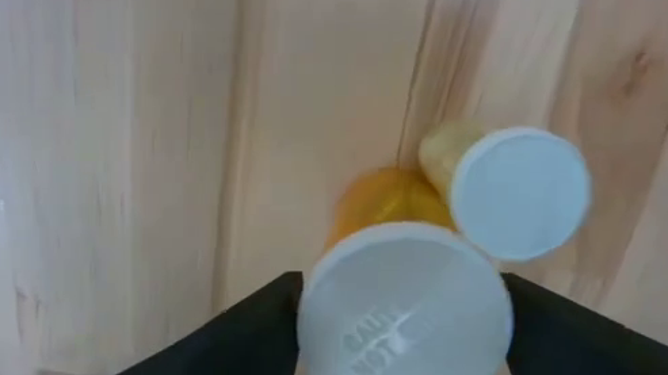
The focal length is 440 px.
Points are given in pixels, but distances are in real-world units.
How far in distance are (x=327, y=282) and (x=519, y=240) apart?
4.0 centimetres

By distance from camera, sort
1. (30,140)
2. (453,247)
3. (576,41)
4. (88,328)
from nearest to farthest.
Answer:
(453,247), (576,41), (30,140), (88,328)

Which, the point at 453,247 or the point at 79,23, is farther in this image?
the point at 79,23

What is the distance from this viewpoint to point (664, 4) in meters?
0.122

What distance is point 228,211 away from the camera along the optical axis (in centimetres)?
15.0

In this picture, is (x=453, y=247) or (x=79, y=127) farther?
(x=79, y=127)

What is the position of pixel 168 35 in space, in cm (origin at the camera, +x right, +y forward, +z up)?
(-4.9, 13.5, 4.5)

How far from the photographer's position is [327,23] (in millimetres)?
131

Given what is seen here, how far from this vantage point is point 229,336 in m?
0.071

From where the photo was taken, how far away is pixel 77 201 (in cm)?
15.2

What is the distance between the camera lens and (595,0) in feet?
0.404

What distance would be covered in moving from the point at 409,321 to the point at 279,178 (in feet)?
0.247

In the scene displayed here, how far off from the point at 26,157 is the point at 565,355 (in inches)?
6.48

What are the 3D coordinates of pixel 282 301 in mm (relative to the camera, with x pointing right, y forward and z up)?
(-10, 87, -23)

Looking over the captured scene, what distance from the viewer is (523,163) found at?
3.26 inches

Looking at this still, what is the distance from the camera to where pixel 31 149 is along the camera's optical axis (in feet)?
0.486

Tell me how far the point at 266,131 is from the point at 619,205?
0.390 feet

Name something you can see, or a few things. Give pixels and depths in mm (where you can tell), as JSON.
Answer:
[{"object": "yellow bottle", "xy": [518, 192], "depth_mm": 84}, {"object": "orange medicine bottle", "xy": [377, 203]}]
